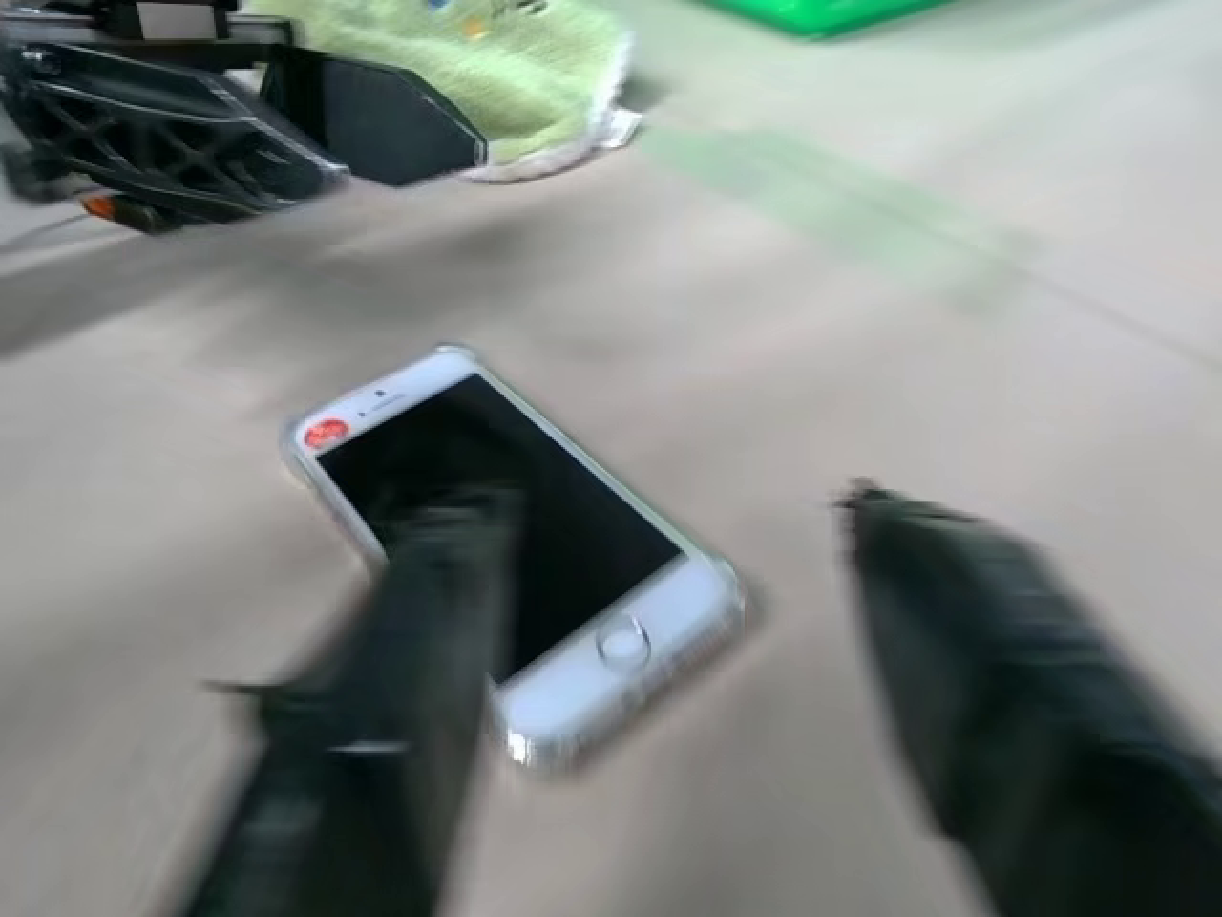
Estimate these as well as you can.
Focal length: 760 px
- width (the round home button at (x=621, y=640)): 1.0 cm
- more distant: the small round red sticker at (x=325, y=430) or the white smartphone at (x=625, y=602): The small round red sticker
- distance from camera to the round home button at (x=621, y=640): 15.0 cm
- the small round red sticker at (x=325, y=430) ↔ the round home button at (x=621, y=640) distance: 10.3 cm
